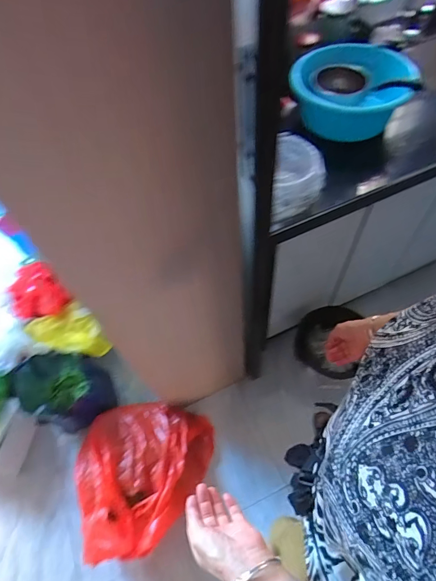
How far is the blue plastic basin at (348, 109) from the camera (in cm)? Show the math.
Edges: (288, 82), (421, 82)
Real size ≈ 37.5 cm
Apparent size = 421 - 288 = 133 px
Focal length ≈ 360 px
Depth = focal length × real size / apparent size = 360 × 37.5 / 133 = 101.5 cm
